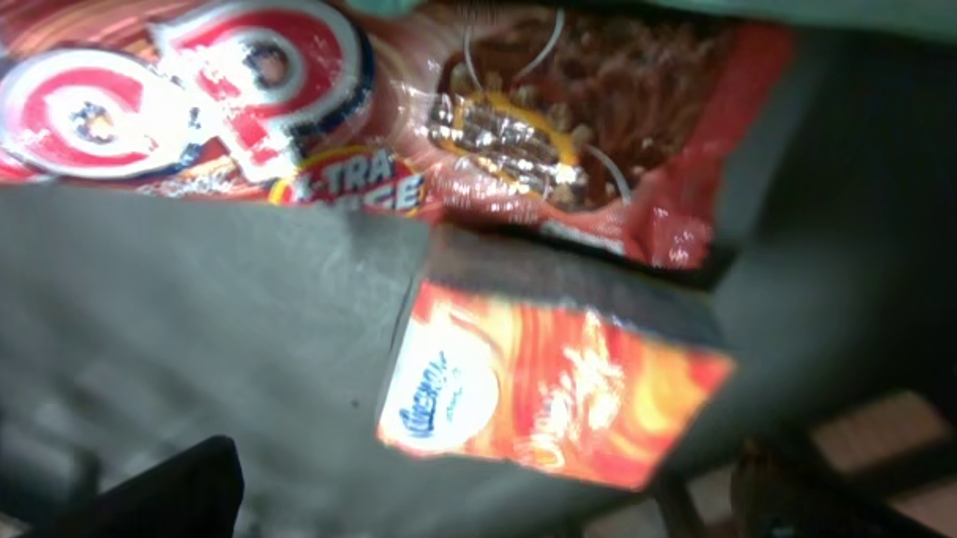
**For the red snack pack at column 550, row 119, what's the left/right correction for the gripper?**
Right by 0.014 m

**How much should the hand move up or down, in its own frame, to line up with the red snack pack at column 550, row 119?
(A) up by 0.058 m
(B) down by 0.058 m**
A

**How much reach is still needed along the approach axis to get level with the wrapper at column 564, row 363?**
0.022 m

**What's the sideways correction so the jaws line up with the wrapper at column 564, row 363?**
Right by 0.019 m

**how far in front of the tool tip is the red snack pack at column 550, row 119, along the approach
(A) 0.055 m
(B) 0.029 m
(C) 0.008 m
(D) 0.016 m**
B

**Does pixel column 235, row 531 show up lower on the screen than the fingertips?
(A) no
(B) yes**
B

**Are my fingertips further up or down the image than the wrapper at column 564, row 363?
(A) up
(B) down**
B

